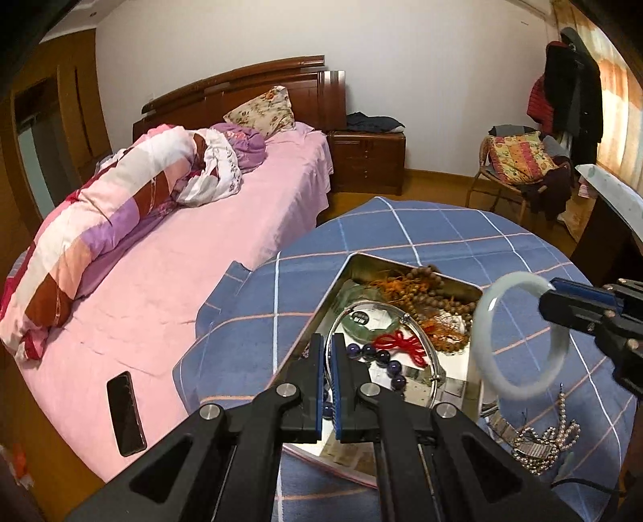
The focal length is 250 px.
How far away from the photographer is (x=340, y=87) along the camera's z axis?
4.434 ft

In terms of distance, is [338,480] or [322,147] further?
[322,147]

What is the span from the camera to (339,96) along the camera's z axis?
1.385 m

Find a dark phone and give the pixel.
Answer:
(125, 414)

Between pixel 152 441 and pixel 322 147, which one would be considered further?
pixel 322 147

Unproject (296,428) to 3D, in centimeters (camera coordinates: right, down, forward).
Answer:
(-0.9, 4.7, 6.6)

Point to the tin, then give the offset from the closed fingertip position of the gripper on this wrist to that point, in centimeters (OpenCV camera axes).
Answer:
(362,261), offset (4.1, -5.2, 13.1)

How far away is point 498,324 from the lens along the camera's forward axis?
23.3 centimetres

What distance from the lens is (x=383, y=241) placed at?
336 mm

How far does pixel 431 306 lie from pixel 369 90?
197.6 centimetres

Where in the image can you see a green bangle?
[374, 331]

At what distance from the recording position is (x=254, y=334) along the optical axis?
0.238 metres

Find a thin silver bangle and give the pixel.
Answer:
[422, 341]

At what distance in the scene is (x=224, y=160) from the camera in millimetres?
876

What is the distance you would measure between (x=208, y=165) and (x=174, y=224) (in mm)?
301

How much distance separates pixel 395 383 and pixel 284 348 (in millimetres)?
106

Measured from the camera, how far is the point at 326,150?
142.0cm

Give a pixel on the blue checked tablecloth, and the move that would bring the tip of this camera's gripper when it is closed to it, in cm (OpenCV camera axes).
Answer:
(422, 233), offset (14.7, -10.1, 21.6)

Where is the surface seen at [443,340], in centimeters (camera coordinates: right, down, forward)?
(11.8, 6.2, 21.9)

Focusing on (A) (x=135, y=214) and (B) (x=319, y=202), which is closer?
(A) (x=135, y=214)

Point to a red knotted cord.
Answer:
(402, 345)

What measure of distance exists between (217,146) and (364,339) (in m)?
1.057

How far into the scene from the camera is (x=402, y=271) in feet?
0.803
